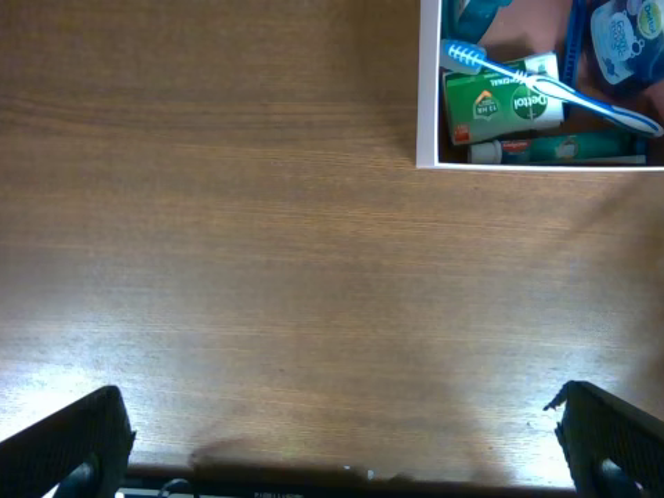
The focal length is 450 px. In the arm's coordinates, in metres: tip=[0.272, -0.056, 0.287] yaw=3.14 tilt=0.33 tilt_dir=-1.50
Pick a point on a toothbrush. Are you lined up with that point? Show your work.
Toothbrush: at (464, 60)
Going straight down, the gripper lands at: (356, 244)
Error right in the image ≈ 0.077 m
Error up in the image ≈ 0.142 m
Image right, in the arm's axes = (cos(yaw), sin(yaw)) = (cos(3.14), sin(3.14)) = (-1.000, 0.002)
Image up, in the arm's axes = (-sin(yaw), cos(yaw)) = (-0.002, -1.000)
Move = error right × image right + error up × image up = 0.077 × (-1.000, 0.002) + 0.142 × (-0.002, -1.000) = (-0.077, -0.142) m
Target = tip + move = (0.272, -0.056) + (-0.077, -0.142) = (0.195, -0.198) m
Distance to move = √((-0.077)² + (-0.142)²) = 0.162 m
Lined up (within 0.02 m)? 0.162 ≥ 0.02, so no
